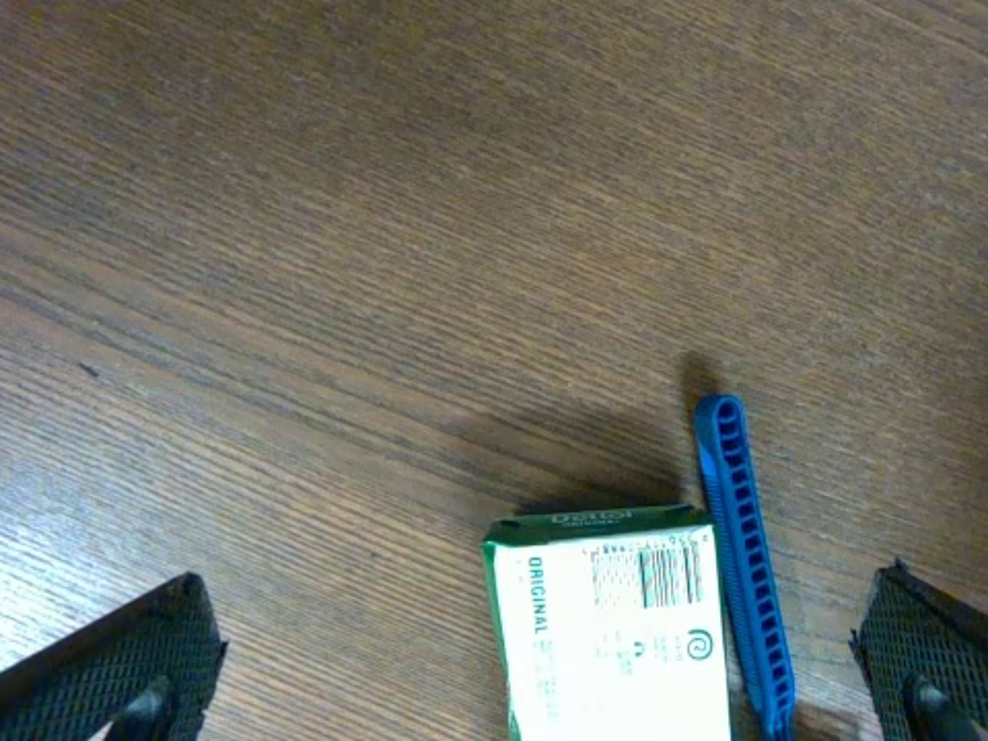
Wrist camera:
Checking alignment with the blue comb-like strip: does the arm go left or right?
Right.
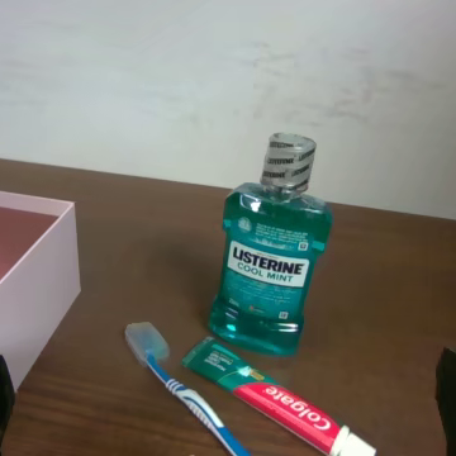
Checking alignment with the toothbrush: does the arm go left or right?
Left.
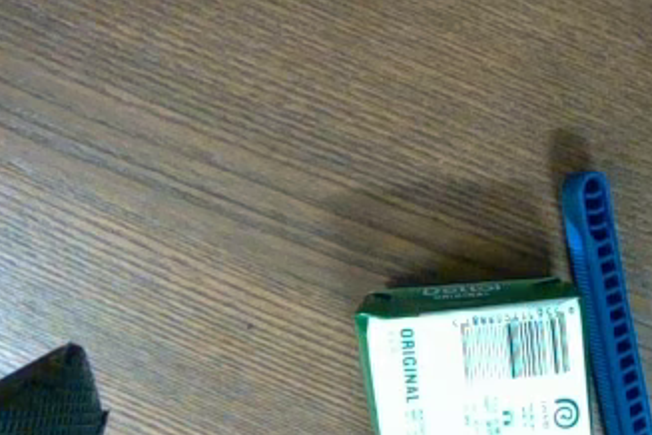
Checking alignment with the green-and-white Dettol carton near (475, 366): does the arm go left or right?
Right.
